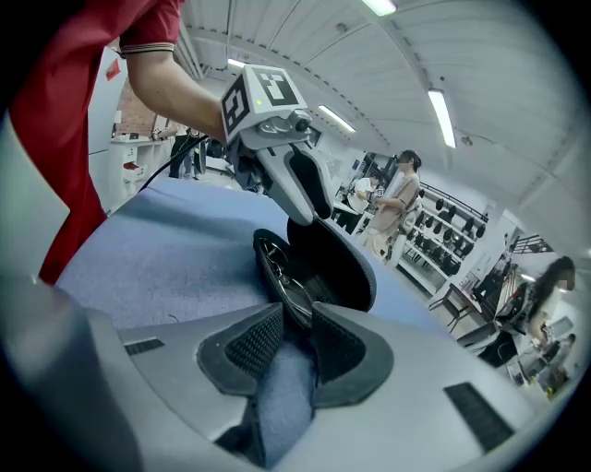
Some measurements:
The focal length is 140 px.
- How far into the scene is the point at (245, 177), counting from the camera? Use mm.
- 190 mm.
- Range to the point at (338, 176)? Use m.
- 5.468 m.
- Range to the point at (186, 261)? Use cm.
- 15.1 cm.
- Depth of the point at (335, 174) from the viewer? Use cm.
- 538.5 cm.
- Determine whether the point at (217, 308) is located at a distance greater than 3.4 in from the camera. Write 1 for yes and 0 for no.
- 1
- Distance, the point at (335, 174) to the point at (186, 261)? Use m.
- 6.055 m.
